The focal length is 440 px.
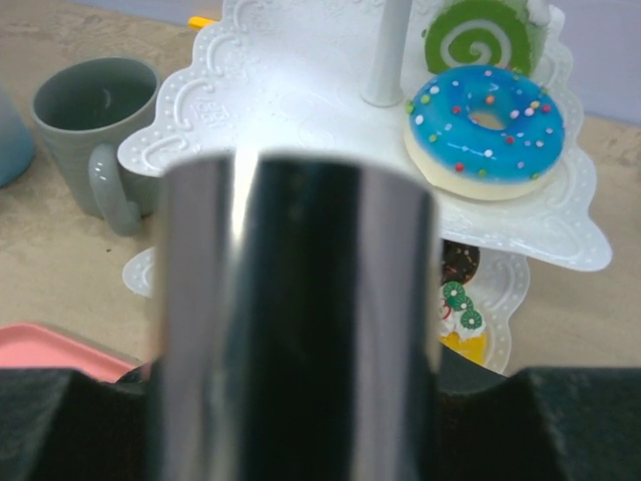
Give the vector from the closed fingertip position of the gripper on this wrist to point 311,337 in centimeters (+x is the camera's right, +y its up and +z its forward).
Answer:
(0.2, 0.3, -8.3)

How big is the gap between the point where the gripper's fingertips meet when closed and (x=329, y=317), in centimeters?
8.2

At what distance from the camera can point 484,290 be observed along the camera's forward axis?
29.1 cm

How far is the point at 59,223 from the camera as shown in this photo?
0.341 m

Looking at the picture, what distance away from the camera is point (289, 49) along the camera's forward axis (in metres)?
0.241

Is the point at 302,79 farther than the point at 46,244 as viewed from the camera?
No

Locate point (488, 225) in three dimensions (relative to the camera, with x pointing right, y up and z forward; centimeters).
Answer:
(6.9, 0.6, 17.9)

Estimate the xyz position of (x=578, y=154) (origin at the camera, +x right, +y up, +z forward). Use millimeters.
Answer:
(115, 38, 195)

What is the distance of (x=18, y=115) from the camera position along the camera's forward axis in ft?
1.184

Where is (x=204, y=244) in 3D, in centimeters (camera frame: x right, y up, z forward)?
(-1.9, -0.1, 7.1)

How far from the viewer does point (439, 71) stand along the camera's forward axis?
0.237m

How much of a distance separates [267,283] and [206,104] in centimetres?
16.2

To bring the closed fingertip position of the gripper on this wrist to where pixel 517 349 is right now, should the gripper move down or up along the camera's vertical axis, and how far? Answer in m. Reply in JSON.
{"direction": "down", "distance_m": 0.054}

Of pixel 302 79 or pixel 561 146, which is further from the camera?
pixel 302 79

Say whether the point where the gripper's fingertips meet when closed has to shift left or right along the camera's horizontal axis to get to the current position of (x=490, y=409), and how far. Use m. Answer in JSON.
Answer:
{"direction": "right", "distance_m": 0.017}

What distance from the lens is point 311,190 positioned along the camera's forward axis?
0.234 ft

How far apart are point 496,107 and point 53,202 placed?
0.340 metres

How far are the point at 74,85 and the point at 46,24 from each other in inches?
10.85

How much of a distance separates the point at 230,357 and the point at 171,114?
0.513ft

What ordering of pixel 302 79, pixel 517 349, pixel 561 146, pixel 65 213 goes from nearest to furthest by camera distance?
pixel 561 146 < pixel 302 79 < pixel 517 349 < pixel 65 213

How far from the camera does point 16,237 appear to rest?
333 millimetres

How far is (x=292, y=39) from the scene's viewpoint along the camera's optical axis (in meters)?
0.245

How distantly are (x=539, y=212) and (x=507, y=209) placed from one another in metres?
0.013

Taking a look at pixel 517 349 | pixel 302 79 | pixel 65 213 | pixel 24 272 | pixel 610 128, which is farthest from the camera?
pixel 610 128

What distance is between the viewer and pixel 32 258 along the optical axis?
322 mm

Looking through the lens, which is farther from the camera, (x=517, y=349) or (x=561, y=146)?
(x=517, y=349)
